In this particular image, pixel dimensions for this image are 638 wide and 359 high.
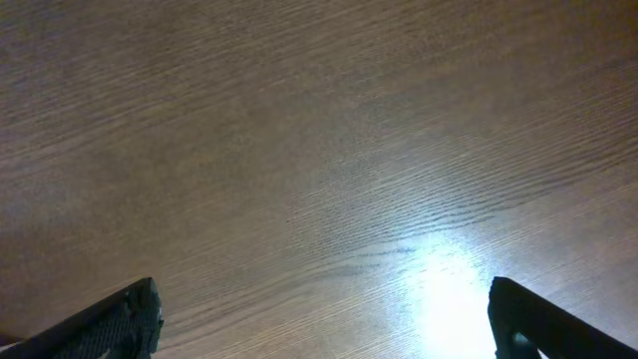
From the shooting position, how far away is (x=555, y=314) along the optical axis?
67mm

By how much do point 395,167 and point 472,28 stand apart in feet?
0.407

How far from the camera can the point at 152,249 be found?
0.812 ft

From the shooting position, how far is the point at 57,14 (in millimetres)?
212

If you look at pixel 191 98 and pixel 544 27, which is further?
pixel 544 27

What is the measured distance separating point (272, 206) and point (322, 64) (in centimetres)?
11.5

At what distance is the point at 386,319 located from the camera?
0.288 metres

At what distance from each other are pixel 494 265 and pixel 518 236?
0.034m

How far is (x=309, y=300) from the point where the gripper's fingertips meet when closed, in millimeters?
192

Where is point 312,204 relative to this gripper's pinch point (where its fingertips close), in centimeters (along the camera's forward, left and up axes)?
(16.4, 0.3, 1.4)

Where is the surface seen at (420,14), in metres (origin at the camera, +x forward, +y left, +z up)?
(0.245, -0.079, 0.125)

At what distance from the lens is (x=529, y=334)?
0.238 ft

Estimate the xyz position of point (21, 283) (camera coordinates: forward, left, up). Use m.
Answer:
(0.238, 0.219, -0.078)

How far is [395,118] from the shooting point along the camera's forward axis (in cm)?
25.7

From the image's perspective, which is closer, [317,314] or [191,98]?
[191,98]

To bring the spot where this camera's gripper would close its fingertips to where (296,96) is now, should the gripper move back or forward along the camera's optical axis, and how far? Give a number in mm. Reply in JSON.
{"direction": "forward", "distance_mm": 148}

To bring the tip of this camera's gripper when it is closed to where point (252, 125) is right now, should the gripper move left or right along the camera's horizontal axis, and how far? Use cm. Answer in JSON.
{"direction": "left", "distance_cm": 4.7}

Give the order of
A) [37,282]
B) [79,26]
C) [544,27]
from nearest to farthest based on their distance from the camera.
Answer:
[79,26] < [37,282] < [544,27]

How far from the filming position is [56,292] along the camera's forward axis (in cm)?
24.3

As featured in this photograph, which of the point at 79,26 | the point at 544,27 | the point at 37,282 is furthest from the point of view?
the point at 544,27

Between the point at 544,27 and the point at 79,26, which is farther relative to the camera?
the point at 544,27

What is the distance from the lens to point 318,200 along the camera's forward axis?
26.0 centimetres

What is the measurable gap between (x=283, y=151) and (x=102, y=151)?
130 millimetres

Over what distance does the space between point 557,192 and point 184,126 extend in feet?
1.061

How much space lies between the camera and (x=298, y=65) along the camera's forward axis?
23.9 cm

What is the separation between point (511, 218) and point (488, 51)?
14.6 centimetres

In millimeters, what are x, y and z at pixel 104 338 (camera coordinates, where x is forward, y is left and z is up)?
(75, 49, -37)
